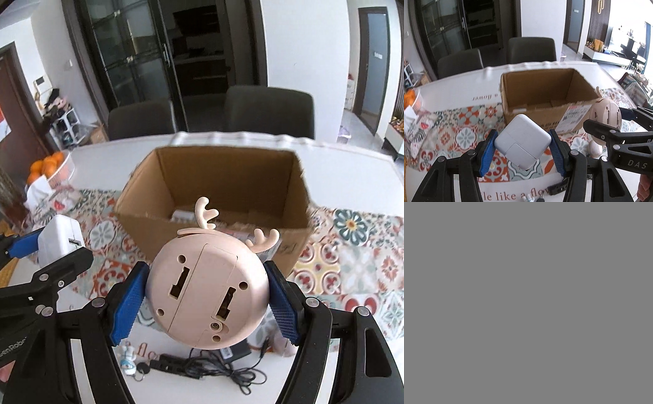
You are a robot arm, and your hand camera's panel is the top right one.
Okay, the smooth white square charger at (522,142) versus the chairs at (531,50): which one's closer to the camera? The smooth white square charger
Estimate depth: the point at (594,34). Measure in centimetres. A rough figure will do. 200 cm
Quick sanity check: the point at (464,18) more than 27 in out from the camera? Yes
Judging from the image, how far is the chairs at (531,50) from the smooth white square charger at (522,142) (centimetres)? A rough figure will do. 78 cm
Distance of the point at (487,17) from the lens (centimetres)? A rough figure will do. 236 cm
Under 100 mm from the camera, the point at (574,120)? No
